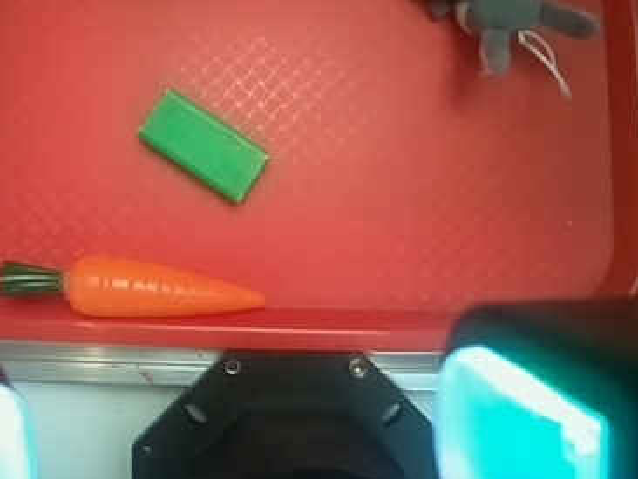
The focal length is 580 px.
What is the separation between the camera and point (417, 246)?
303 millimetres

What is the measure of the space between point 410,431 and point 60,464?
0.17 meters

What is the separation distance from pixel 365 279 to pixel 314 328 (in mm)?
37

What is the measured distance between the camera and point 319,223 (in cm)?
29.5

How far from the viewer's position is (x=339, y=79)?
0.973 ft

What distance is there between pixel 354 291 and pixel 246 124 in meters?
0.10

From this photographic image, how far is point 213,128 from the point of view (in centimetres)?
27.5

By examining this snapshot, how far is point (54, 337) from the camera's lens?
0.27 metres

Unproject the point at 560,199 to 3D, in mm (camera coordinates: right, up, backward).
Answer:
(126, 21, -315)

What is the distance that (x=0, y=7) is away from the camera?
270 millimetres

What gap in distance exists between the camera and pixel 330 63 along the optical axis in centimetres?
29.6

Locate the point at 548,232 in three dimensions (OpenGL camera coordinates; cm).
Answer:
(11.9, 0.4, -31.4)

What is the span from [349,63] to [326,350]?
0.479 ft

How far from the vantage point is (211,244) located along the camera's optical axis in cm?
28.6

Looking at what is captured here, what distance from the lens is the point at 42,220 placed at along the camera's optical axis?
274 mm

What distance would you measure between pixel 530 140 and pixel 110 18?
0.753 feet

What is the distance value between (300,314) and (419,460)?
8.5 centimetres

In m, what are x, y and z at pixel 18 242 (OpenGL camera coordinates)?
(-0.150, -0.003, -0.272)
